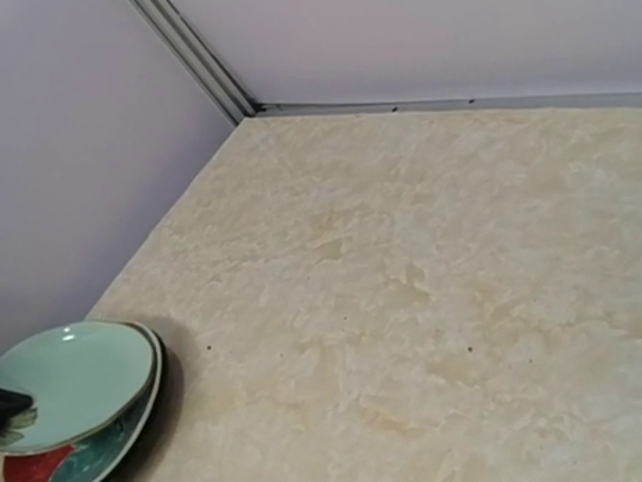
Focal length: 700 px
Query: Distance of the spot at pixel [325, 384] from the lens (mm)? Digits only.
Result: 557
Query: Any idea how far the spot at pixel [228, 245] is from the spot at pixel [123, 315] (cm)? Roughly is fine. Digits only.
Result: 16
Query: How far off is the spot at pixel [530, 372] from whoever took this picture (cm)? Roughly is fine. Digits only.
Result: 46
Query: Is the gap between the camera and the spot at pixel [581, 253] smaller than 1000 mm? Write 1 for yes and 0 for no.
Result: 1
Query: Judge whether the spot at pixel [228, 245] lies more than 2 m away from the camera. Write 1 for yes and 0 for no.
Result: 0
